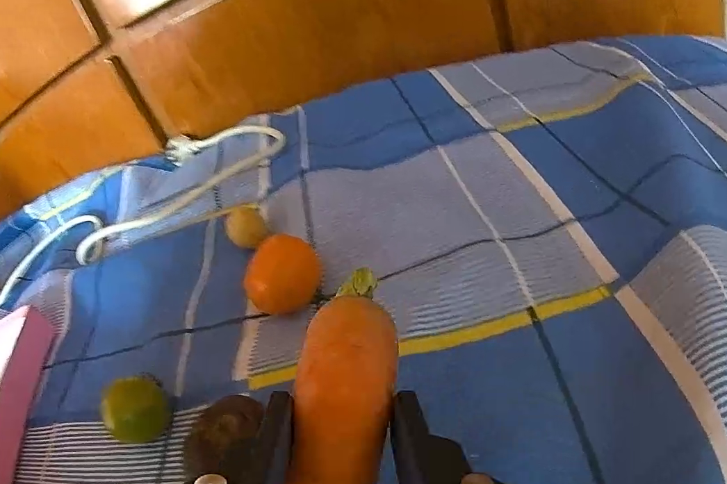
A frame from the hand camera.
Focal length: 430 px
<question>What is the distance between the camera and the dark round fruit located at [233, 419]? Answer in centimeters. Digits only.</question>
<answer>15.5</answer>
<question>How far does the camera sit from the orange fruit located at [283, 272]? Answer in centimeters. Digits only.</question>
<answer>20.1</answer>
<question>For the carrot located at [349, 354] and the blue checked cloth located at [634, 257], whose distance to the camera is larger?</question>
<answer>blue checked cloth</answer>
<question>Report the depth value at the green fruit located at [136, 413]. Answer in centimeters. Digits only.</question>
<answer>17.1</answer>
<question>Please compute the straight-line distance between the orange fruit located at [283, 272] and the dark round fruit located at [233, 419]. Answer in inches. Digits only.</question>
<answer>3.0</answer>
